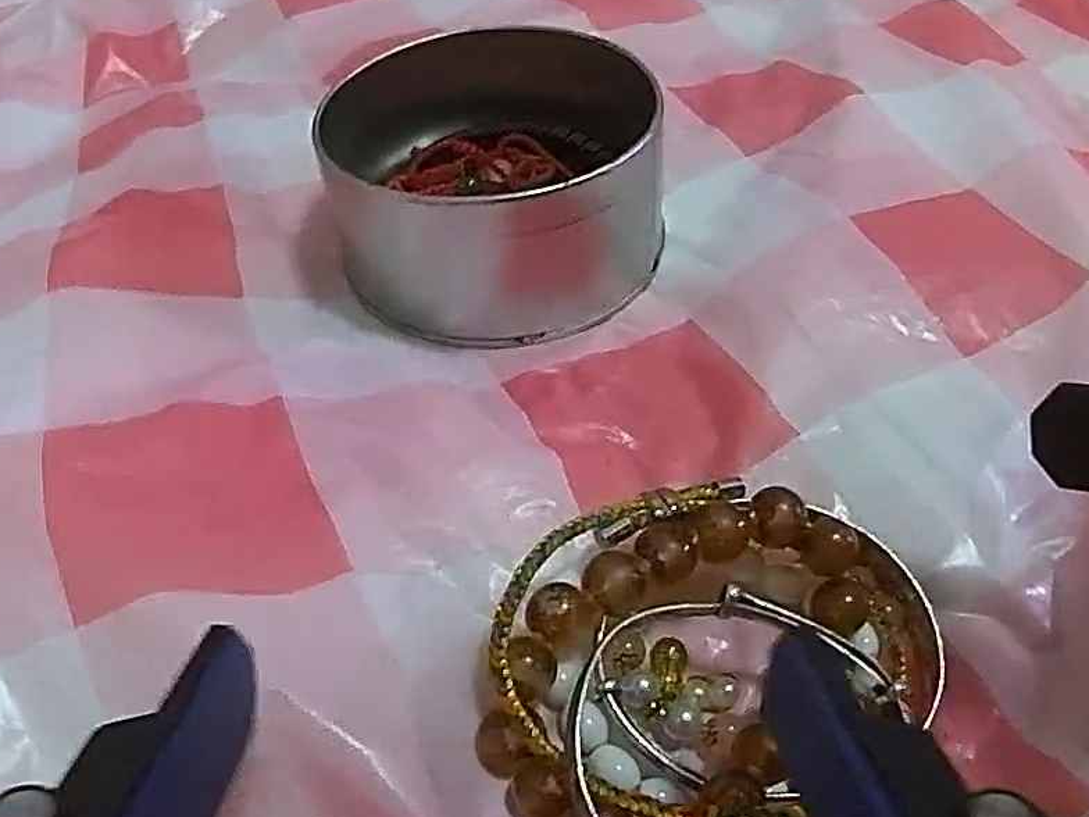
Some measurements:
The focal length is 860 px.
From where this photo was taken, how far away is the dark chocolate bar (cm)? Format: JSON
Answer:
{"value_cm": null}
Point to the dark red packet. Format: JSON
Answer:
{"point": null}
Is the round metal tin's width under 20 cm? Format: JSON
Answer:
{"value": true}
